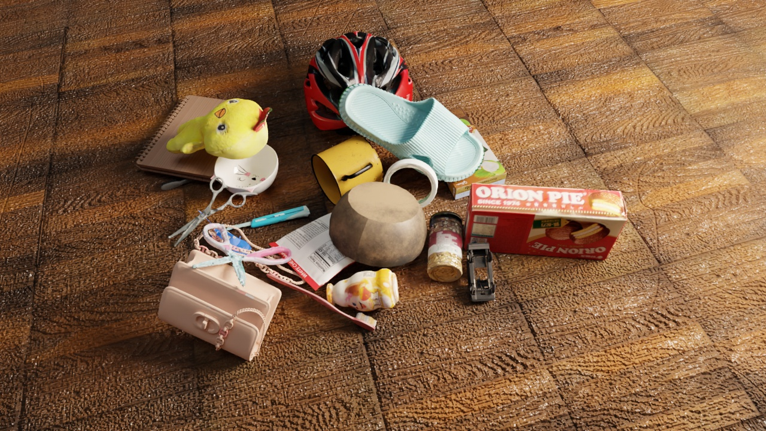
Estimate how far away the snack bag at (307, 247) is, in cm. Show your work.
Edge pixels: (270, 246), (331, 213)
Real span ≈ 11.4 cm
Apparent span = √((331 - 270)² + (246 - 213)²) = 69 px
Focal length ≈ 550 px
Distance from the camera = focal length × real span / apparent span = 550 × 11.4 / 69 = 90.9 cm
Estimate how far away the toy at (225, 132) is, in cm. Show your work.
Edge pixels: (177, 130), (268, 140)
Real span ≈ 16.3 cm
Apparent span = √((268 - 177)² + (140 - 130)²) = 92 px
Distance from the camera = focal length × real span / apparent span = 550 × 16.3 / 92 = 97.4 cm
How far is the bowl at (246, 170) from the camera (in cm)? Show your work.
Edge pixels: (214, 168), (278, 168)
Real span ≈ 11.8 cm
Apparent span = 278 - 214 = 64 px
Distance from the camera = focal length × real span / apparent span = 550 × 11.8 / 64 = 101.4 cm
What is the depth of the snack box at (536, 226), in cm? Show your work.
Edge pixels: (467, 217), (623, 226)
Real span ≈ 25.4 cm
Apparent span = √((623 - 467)² + (226 - 217)²) = 156 px
Distance from the camera = focal length × real span / apparent span = 550 × 25.4 / 156 = 89.6 cm
